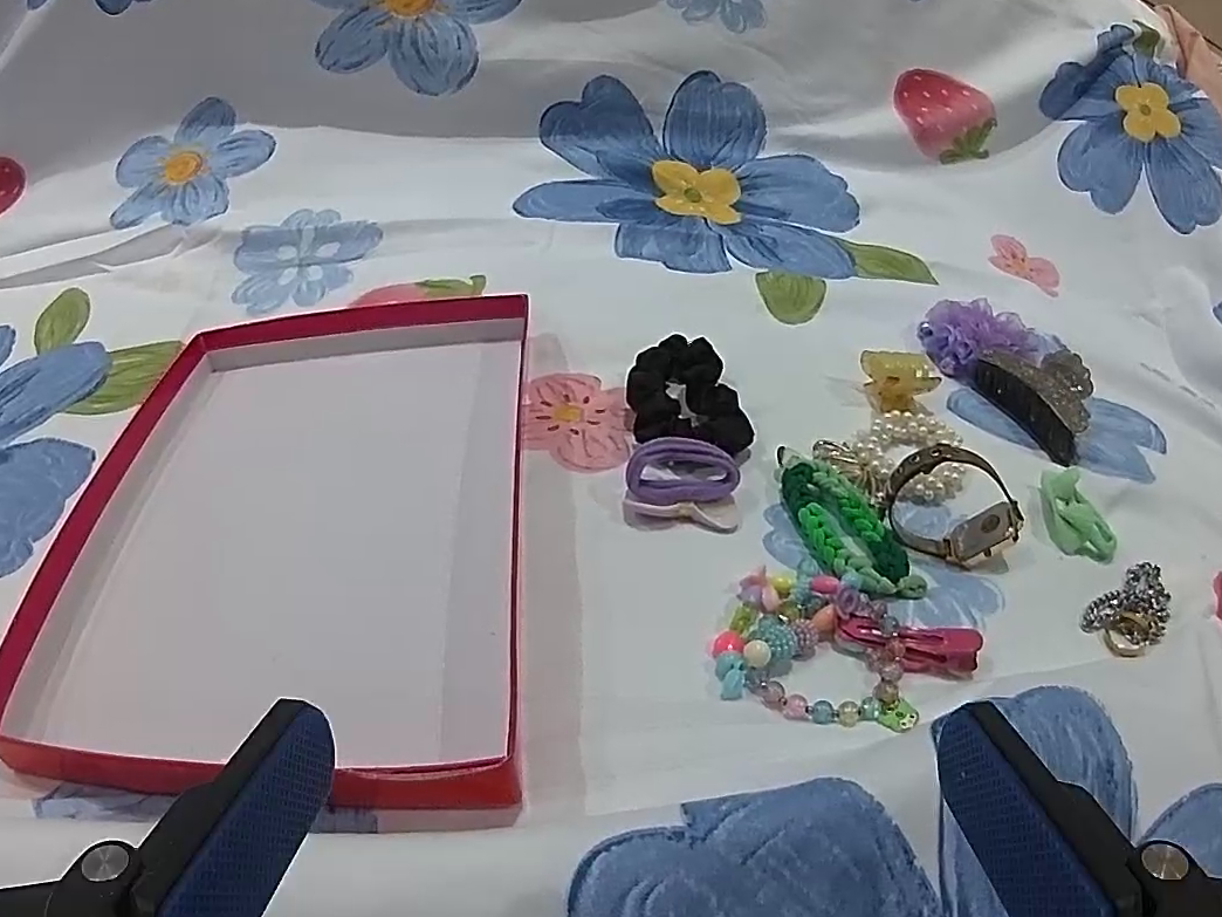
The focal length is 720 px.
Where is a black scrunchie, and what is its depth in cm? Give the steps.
Position in the image: (713, 415)
Opposite edges: (626, 384), (737, 399)
Size in pixels = sqrt((737 - 626)^2 + (399 - 384)^2) = 112 px
True size: about 5.5 cm
Distance = focal length * true size / size in pixels = 720 * 5.5 / 112 = 35.4 cm
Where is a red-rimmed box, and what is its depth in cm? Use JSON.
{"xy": [303, 520], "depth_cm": 29.5}
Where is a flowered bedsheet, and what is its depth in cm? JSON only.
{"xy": [192, 61], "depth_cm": 42.6}
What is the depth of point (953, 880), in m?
0.176
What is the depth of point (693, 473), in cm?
32.5
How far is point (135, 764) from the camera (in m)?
0.174
